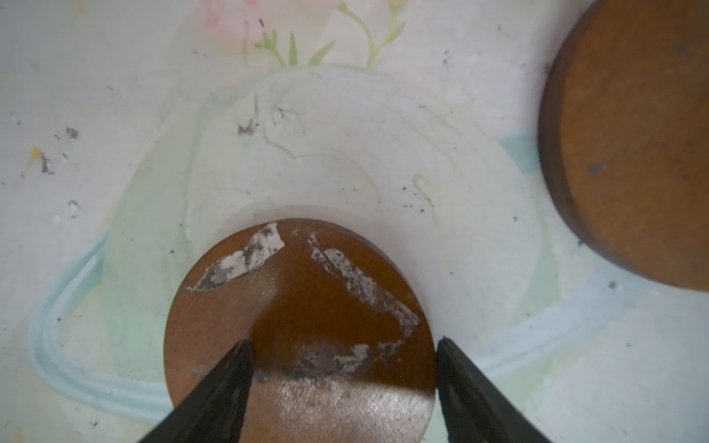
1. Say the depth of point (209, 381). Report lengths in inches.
approximately 2.9 in
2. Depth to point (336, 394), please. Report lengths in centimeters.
approximately 9.2 cm
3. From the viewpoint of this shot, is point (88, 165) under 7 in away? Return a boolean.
true
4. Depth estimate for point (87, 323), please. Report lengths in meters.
approximately 0.118 m
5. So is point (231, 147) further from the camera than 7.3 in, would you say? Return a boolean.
false
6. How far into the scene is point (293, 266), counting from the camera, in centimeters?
approximately 9.1 cm
